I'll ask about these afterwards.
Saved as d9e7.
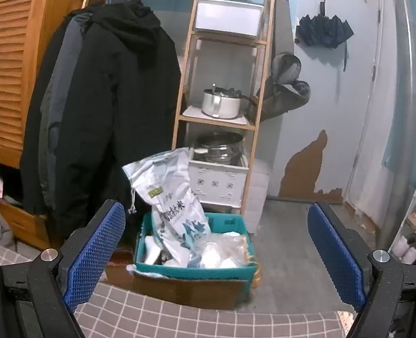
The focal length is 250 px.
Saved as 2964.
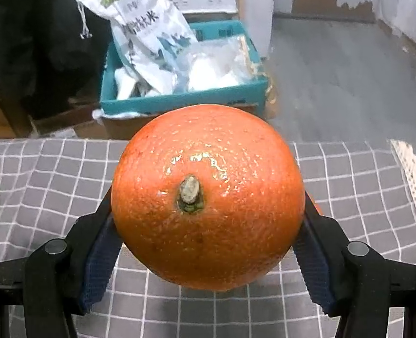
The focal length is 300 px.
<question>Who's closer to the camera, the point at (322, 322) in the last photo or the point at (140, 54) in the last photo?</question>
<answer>the point at (322, 322) in the last photo</answer>
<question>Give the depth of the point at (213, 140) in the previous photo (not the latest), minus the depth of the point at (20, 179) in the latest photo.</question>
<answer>24.5 in</answer>
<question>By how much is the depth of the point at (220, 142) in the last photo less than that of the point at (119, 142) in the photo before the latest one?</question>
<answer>24.8 in</answer>
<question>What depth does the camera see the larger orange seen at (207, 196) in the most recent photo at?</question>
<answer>3.2 in</answer>
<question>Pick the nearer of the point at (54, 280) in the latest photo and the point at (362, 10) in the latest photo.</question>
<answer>the point at (54, 280) in the latest photo</answer>
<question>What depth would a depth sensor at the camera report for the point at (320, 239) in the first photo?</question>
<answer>3.8 in</answer>
